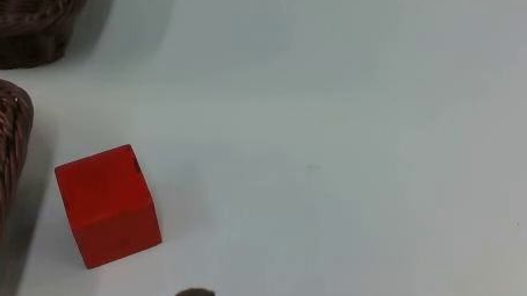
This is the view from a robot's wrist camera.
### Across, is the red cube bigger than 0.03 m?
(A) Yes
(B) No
A

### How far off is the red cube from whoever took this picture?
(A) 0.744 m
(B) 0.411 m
B

